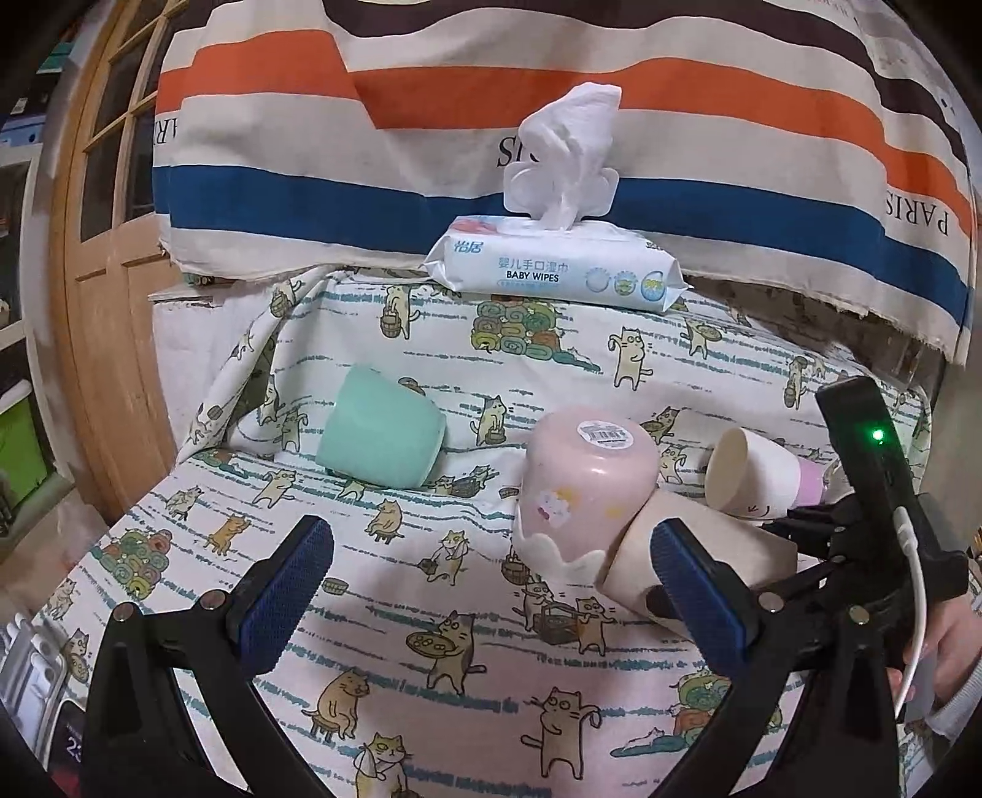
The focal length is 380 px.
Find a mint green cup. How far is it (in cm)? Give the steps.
Location: (381, 442)
Edge pixels: (330, 412), (439, 451)
Size in the image = √((439 - 330)² + (451 - 412)²) = 116 px
True size ≈ 8.9 cm
Distance = focal length × true size / size in the image = 380 × 8.9 / 116 = 29.2 cm
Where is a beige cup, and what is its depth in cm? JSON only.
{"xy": [637, 553], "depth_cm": 18.0}
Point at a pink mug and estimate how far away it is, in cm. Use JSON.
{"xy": [582, 485], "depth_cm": 19.2}
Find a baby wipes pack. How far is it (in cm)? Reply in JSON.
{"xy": [552, 271], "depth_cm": 27.3}
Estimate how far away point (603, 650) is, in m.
0.174
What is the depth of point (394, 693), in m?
0.142
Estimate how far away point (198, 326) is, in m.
0.321
